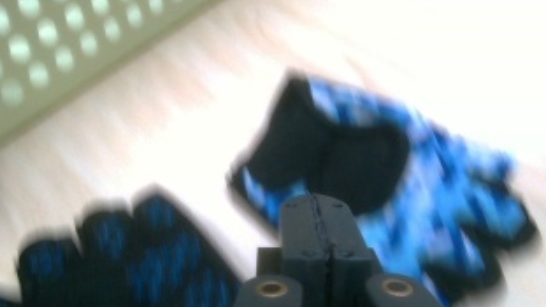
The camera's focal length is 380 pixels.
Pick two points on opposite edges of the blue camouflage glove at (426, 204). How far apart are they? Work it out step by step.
True span ≈ 11.3 cm
Opposite edges: (265, 133), (517, 245)
Span in the image = √((517 − 265)² + (245 − 133)²) = 276 px
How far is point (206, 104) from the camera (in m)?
0.206
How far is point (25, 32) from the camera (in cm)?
17.2
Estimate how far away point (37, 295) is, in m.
0.149
